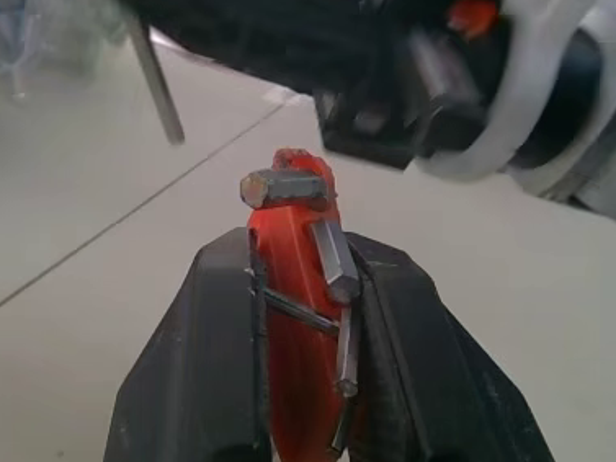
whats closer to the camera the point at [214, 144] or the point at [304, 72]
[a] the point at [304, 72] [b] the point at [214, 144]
a
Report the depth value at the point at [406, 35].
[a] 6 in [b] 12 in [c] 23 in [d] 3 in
a
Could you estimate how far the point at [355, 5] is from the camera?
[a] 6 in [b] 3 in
a
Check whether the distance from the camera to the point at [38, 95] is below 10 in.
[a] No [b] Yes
a
